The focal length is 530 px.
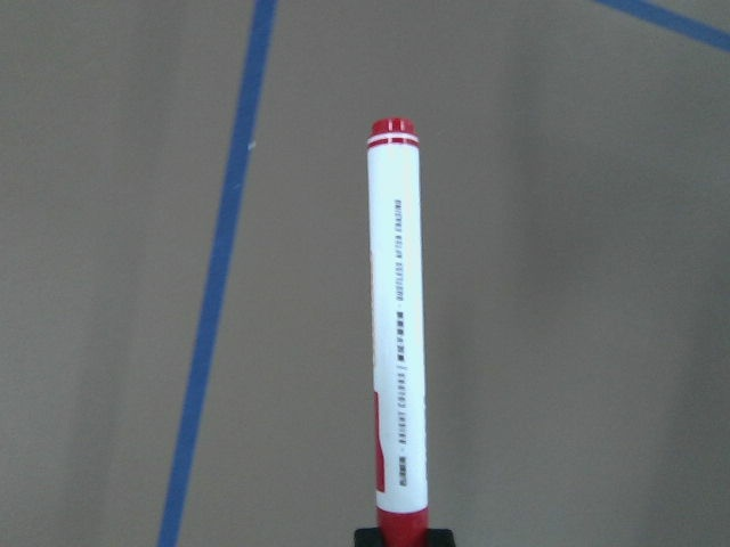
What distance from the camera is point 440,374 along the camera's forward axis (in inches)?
12.25

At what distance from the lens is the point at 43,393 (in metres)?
0.275

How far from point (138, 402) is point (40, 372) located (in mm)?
51

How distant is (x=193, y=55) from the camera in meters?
0.257

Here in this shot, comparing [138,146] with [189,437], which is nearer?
[138,146]

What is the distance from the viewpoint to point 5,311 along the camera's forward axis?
0.265 meters

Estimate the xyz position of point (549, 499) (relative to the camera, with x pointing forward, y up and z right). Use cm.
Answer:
(34.0, -14.4, 11.8)

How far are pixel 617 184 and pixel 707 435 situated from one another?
0.187 metres

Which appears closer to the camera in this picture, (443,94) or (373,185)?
(373,185)

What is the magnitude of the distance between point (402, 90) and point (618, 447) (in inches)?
10.31

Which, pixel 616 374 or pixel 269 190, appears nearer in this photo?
pixel 269 190

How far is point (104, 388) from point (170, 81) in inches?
6.36

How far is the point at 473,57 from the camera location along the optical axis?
0.279 metres

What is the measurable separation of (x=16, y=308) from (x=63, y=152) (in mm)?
82

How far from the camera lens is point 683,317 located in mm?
332

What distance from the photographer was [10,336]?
0.268m

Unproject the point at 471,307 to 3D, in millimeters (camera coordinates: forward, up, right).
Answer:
(306, -18, 62)

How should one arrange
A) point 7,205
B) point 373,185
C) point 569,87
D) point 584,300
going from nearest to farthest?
point 373,185
point 7,205
point 569,87
point 584,300

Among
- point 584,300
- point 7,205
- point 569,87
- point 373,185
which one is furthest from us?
point 584,300

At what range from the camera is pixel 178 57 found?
256mm

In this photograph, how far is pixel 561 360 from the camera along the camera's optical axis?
1.060ft

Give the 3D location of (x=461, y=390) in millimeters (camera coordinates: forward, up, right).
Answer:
(315, -68, 57)

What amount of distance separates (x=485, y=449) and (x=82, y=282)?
247mm
